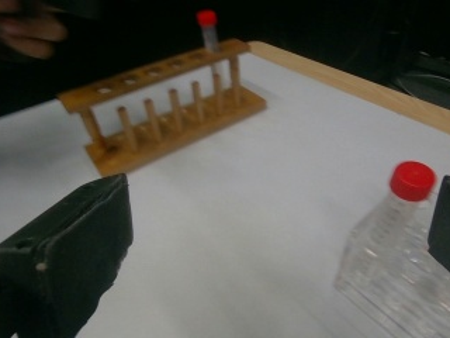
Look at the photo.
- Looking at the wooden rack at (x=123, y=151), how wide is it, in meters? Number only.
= 0.104
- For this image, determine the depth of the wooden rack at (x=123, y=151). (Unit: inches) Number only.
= 14.3
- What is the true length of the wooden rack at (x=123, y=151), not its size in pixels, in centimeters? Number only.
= 19.7
